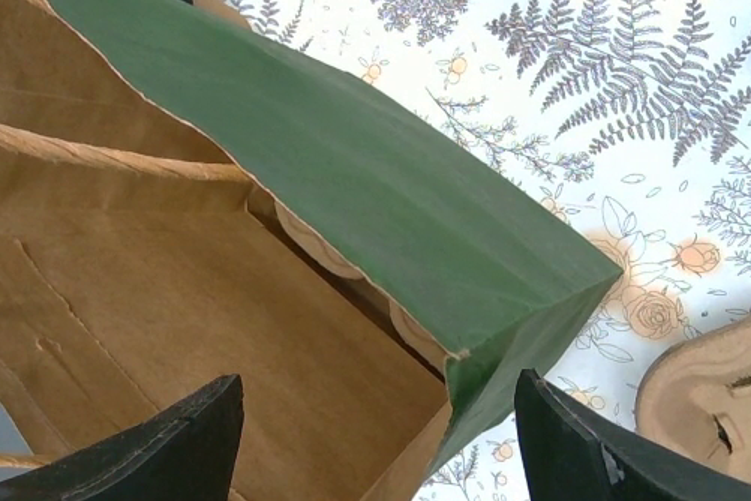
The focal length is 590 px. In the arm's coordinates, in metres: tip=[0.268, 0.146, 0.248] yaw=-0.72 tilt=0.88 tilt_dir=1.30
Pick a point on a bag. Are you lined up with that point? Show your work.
Bag: pixel (176, 204)
Going straight down, the gripper lands at: (566, 309)
Offset right in the image ≈ -0.195 m
Offset up in the image ≈ 0.062 m
Image right, in the arm's axes = (cos(yaw), sin(yaw)) = (cos(-0.72), sin(-0.72)) = (0.752, -0.659)
Image up, in the arm's axes = (-sin(yaw), cos(yaw)) = (0.659, 0.752)
Move = offset right * image right + offset up * image up = -0.195 * (0.752, -0.659) + 0.062 * (0.659, 0.752) = (-0.106, 0.175) m
Target = tip + move = (0.268, 0.146) + (-0.106, 0.175) = (0.162, 0.321) m
Distance to move = sqrt((-0.106)^2 + 0.175^2) = 0.205 m
Lined up (within 0.02 m)? 0.205 >= 0.02, so no
